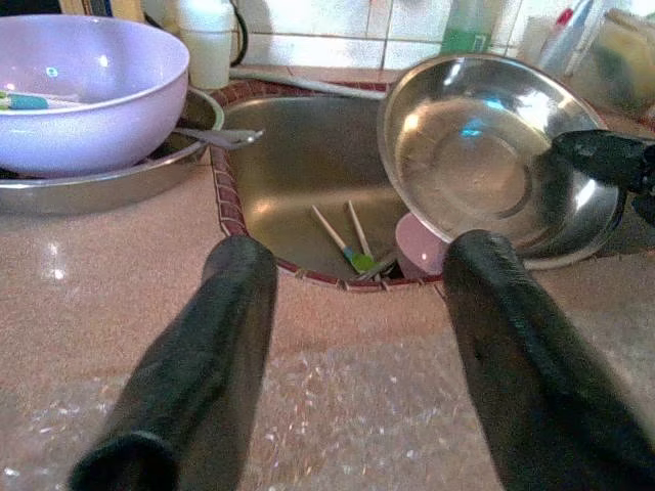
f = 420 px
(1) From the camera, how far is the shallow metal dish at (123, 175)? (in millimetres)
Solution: About 216 mm
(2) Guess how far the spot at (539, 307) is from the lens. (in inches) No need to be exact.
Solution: About 3 in
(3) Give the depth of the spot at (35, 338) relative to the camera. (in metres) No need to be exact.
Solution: About 0.17 m
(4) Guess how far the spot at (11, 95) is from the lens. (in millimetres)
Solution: About 192 mm
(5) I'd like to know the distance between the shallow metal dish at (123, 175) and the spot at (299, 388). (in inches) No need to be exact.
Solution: About 6 in
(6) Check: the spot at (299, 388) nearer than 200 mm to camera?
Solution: Yes
